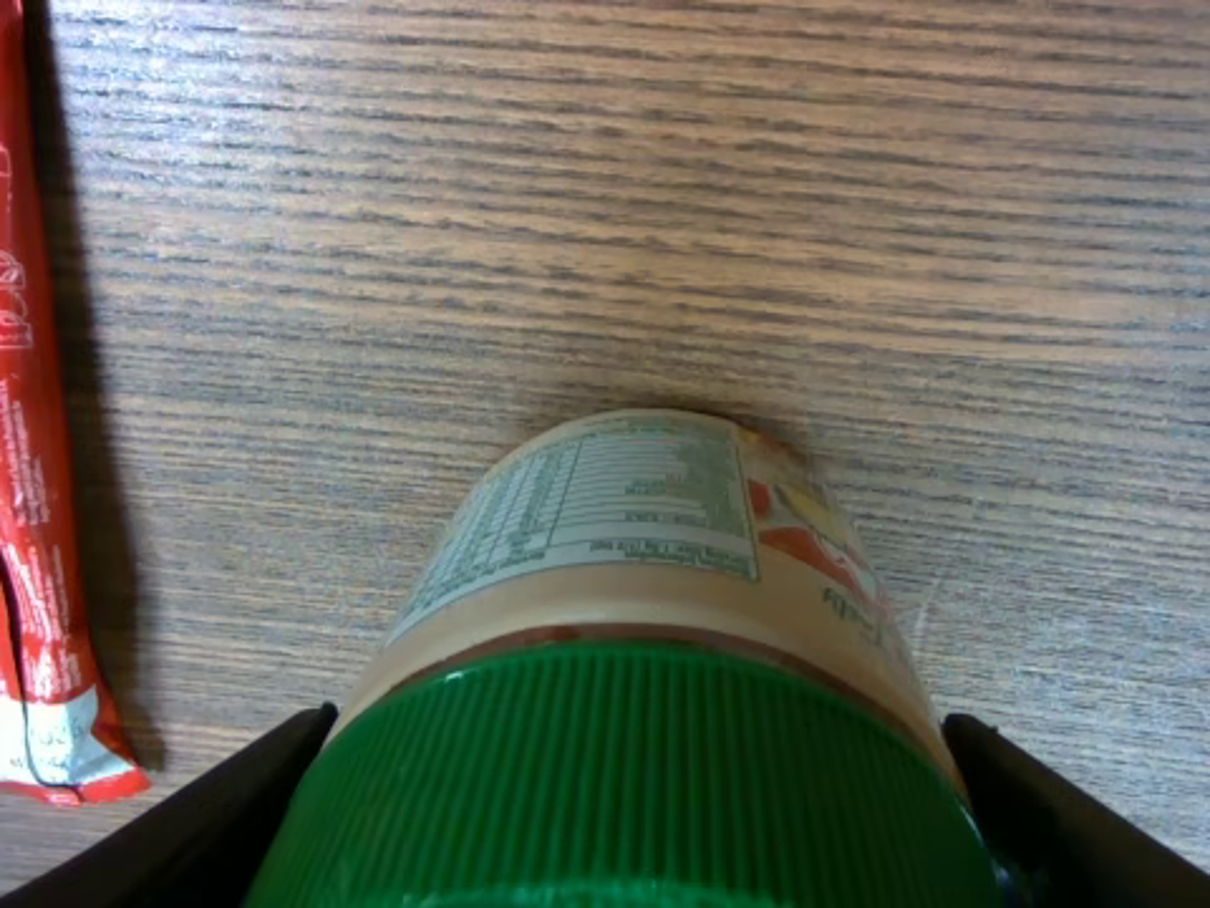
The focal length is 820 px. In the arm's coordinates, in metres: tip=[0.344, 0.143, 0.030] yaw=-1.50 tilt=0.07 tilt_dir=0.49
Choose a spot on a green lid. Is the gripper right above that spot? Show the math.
Green lid: at (586, 773)
Where the gripper would land: (645, 573)
Error right in the picture ≈ -0.001 m
Error up in the picture ≈ 0.029 m, after correcting for the viewing angle (in raw pixels, the point is below the landing spot)
Picture right, in the arm's axes = (cos(yaw), sin(yaw)) = (cos(-1.50), sin(-1.50)) = (0.071, -0.997)
Picture up, in the arm's axes = (-sin(yaw), cos(yaw)) = (0.997, 0.071)
Move = error right · picture right + error up · picture up = -0.001 · (0.071, -0.997) + 0.029 · (0.997, 0.071) = (0.029, 0.003) m
Target = tip + move = (0.344, 0.143) + (0.029, 0.003) = (0.373, 0.146) m
Distance to move = √(0.029² + 0.003²) = 0.029 m
Lined up (within 0.02 m)? 0.029 ≥ 0.02, so no
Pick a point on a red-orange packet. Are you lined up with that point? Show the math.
Red-orange packet: at (71, 765)
Where the gripper would land: (645, 573)
Error right in the picture ≈ -0.100 m
Error up in the picture ≈ -0.035 m
Picture right, in the arm's axes = (cos(yaw), sin(yaw)) = (cos(-1.50), sin(-1.50)) = (0.071, -0.997)
Picture up, in the arm's axes = (-sin(yaw), cos(yaw)) = (0.997, 0.071)
Move = error right · picture right + error up · picture up = -0.100 · (0.071, -0.997) + (-0.035) · (0.997, 0.071) = (-0.042, 0.097) m
Target = tip + move = (0.344, 0.143) + (-0.042, 0.097) = (0.302, 0.240) m
Distance to move = √((-0.042)² + 0.097²) = 0.106 m
Lined up (within 0.02 m)? 0.106 ≥ 0.02, so no
